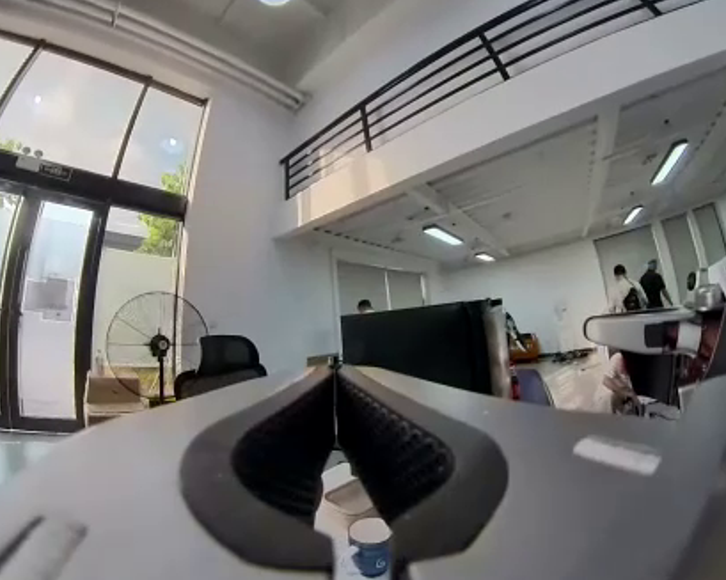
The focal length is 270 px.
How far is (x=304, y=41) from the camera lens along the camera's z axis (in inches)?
126.33

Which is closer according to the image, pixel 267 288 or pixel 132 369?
pixel 132 369

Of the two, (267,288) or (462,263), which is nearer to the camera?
(267,288)

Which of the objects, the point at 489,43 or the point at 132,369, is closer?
the point at 489,43

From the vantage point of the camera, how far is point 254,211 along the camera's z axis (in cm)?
325.7

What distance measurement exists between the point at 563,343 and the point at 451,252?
315.8 centimetres

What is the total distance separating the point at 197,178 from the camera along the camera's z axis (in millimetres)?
2691

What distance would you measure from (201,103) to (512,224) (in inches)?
211.60

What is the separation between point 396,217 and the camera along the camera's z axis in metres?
3.684

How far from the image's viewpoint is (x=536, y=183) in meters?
2.896

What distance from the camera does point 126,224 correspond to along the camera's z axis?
2.208 metres

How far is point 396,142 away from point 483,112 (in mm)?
810

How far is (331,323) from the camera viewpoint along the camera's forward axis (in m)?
4.107

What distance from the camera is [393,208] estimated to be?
10.953 ft

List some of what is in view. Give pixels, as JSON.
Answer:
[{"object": "cup", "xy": [370, 545]}]

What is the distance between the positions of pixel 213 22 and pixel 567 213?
22.139 ft

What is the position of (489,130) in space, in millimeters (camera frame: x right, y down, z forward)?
(987, -1155, 1714)

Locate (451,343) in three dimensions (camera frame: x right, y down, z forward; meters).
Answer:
(0.192, 0.118, 0.584)
